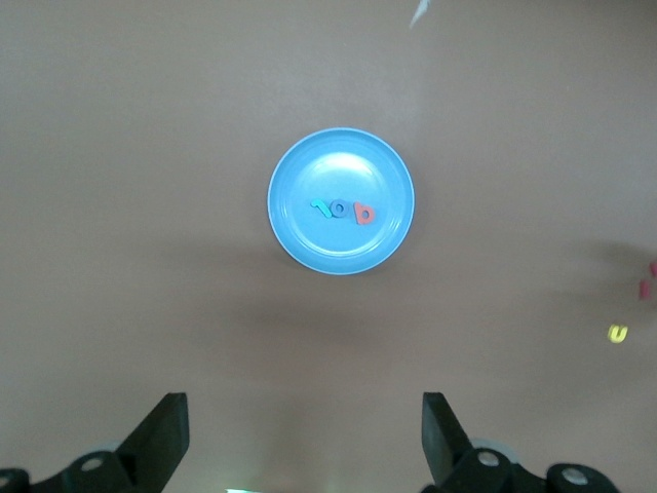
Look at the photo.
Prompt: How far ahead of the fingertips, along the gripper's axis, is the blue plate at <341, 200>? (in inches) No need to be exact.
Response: 16 inches

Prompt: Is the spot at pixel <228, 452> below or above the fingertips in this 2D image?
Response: below

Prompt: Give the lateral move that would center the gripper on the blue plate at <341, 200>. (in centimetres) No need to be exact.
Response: 2 centimetres right

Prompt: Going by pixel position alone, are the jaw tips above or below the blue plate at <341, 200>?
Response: below

